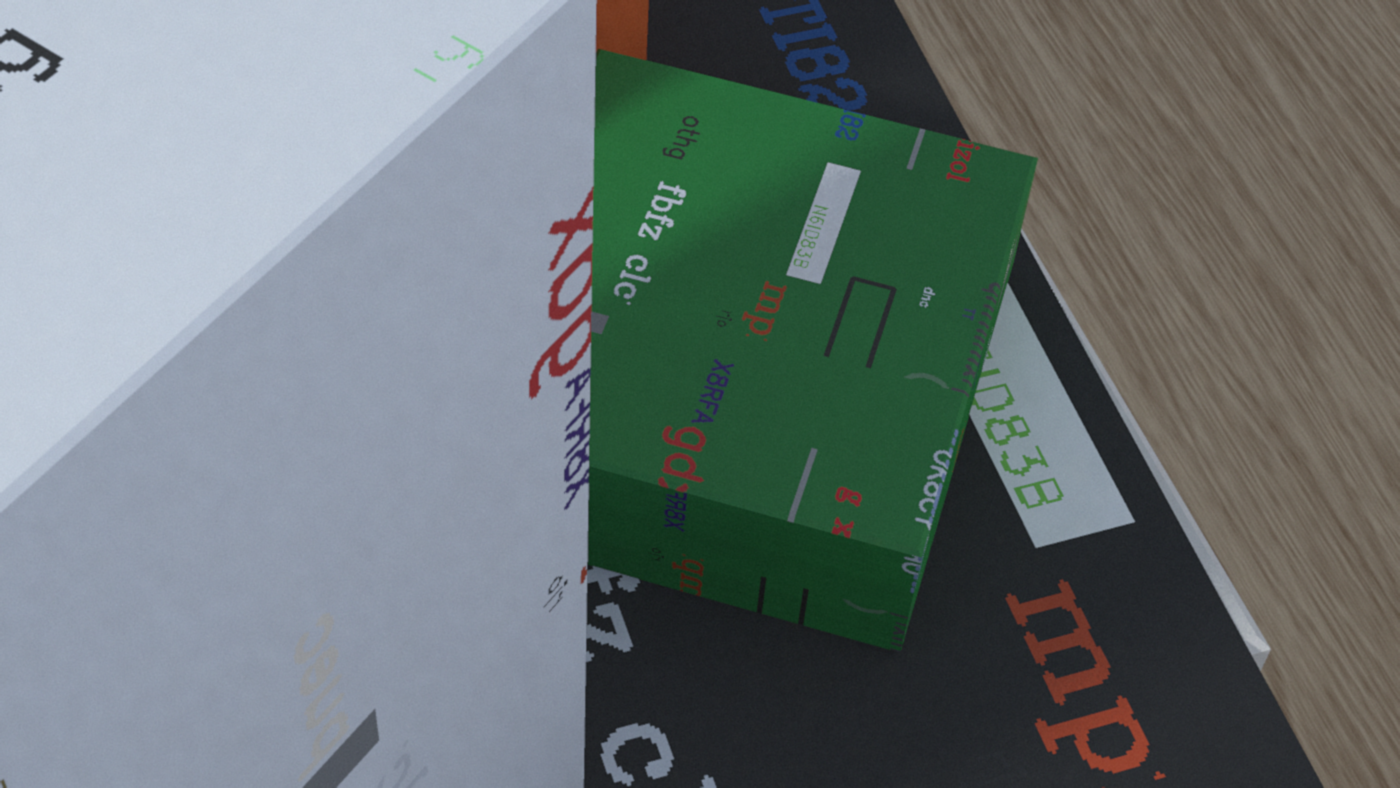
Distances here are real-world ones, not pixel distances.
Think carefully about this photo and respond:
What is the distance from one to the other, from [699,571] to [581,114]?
144 millimetres

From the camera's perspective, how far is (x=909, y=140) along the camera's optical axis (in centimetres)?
38.7

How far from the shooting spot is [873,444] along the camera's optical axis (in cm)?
34.8

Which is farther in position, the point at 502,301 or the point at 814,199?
the point at 814,199

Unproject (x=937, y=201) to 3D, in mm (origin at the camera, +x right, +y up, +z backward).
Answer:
(39, 32, -379)

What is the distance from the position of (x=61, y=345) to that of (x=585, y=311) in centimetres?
7.8

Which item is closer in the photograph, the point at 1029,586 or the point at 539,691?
the point at 539,691

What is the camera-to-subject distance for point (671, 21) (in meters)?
0.443

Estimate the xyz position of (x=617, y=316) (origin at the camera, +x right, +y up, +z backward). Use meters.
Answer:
(-0.013, 0.012, -0.361)

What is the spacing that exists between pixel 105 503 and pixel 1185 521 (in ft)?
0.755

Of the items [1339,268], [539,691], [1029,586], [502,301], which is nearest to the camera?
[502,301]

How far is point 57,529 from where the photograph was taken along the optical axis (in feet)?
0.596

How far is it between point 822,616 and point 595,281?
0.064 metres

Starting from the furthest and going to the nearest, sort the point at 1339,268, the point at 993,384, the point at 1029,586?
the point at 1339,268
the point at 993,384
the point at 1029,586

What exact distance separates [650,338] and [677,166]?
3.7 centimetres

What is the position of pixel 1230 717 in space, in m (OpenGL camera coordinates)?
(0.082, -0.050, -0.355)

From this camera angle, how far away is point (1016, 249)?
0.405 m

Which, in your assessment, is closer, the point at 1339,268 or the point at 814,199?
the point at 814,199

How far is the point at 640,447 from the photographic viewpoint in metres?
0.346

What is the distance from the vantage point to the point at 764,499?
0.341 metres

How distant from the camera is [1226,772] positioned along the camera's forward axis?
0.349 metres

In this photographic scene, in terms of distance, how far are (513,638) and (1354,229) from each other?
1.360m

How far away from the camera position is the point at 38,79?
0.657 ft
